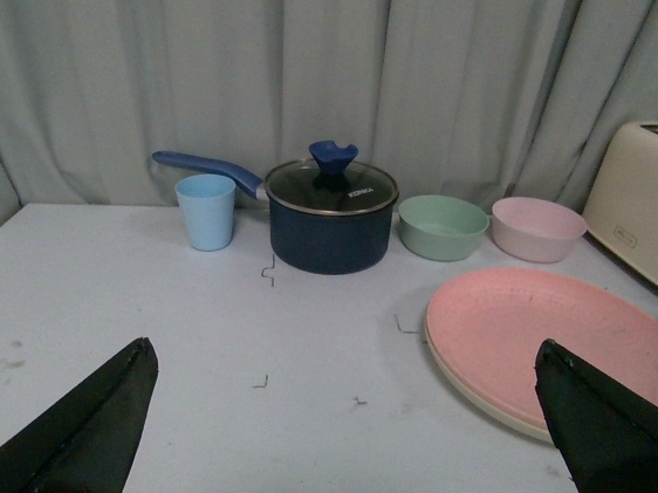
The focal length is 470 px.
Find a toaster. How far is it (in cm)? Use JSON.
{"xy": [625, 213], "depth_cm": 59.8}
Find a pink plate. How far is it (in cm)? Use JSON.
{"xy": [489, 316], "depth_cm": 50.3}
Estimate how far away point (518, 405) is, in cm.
39.6
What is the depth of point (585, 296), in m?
0.505
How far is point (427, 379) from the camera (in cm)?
43.2
